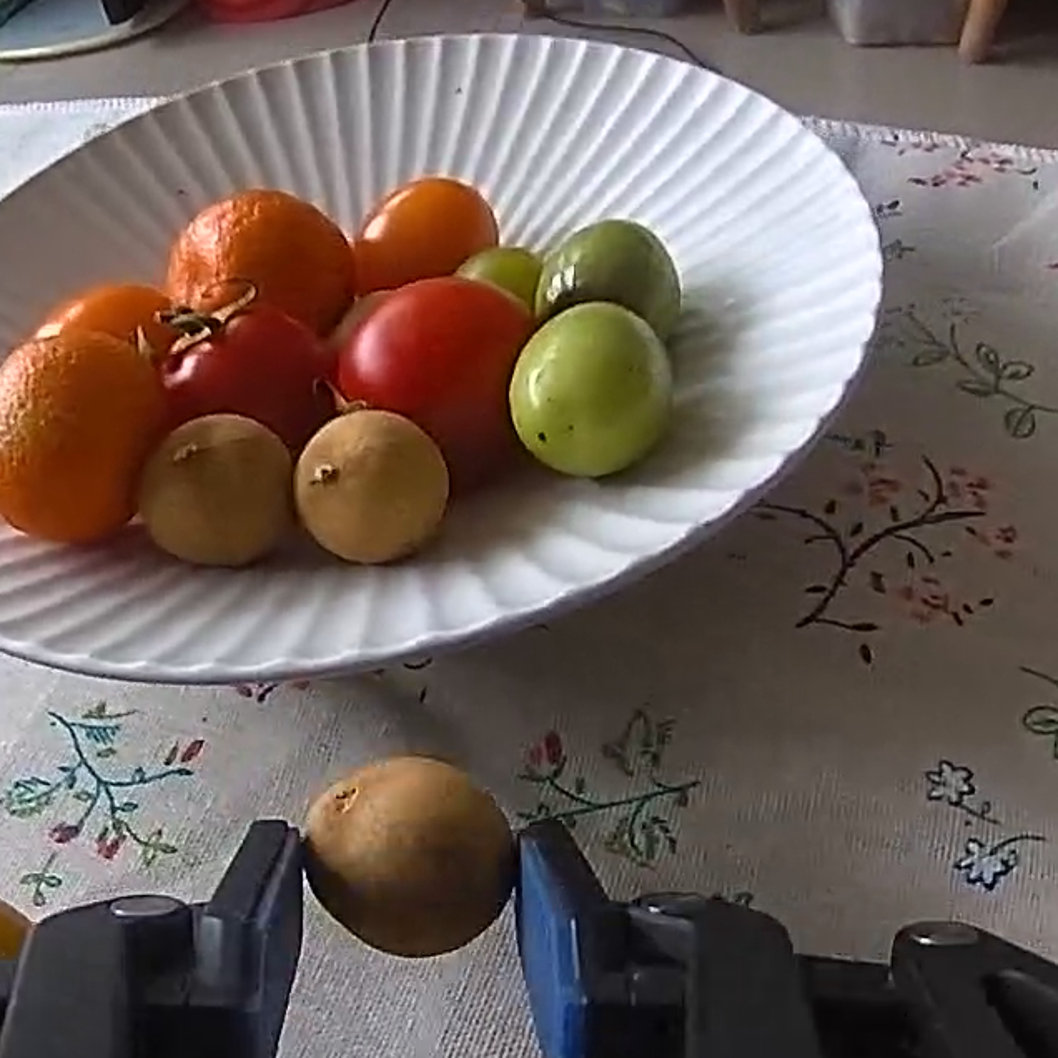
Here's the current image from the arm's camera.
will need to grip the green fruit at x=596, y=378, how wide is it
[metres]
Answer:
Roughly 0.026 metres
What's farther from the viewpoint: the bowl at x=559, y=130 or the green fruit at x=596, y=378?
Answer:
The bowl
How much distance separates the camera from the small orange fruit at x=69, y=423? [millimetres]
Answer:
Roughly 197 millimetres
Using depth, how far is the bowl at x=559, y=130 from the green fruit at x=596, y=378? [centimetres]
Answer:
Roughly 12.0 centimetres
